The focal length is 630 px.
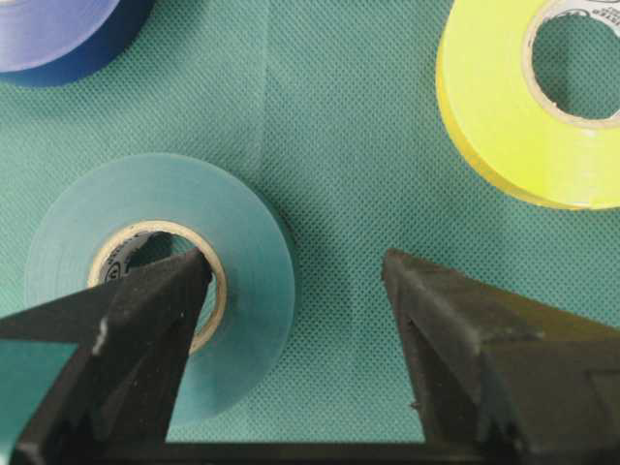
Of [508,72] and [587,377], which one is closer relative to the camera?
[587,377]

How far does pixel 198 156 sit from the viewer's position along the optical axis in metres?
0.180

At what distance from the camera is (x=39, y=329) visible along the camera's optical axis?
3.66 inches

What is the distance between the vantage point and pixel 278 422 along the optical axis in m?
0.178

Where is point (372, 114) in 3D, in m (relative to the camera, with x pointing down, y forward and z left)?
(-0.036, 0.176, -0.019)

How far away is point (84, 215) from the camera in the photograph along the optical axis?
0.162 meters

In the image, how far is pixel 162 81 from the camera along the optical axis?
0.181 meters

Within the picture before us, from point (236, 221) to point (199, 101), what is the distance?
4.2 cm

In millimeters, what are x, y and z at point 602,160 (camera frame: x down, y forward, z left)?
(-20, 152, -72)

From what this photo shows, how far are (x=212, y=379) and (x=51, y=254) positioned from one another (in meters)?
0.053

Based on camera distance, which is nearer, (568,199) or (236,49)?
(568,199)

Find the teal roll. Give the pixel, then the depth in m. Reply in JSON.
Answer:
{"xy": [260, 281], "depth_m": 0.160}

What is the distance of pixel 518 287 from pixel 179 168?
0.097 metres

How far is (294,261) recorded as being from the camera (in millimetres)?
166

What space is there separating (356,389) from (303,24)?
10.4 centimetres

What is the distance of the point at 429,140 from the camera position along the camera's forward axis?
17.4 centimetres

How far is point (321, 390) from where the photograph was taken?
0.582 feet

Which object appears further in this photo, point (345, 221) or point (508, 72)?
point (345, 221)
